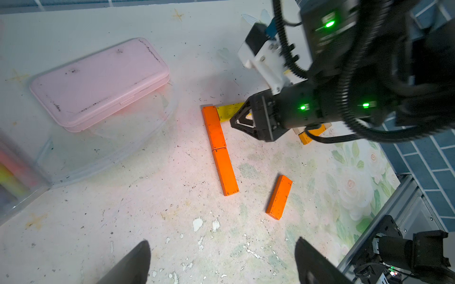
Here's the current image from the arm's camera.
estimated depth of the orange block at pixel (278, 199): 13.4 inches
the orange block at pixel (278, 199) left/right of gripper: right
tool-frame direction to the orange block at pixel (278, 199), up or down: down
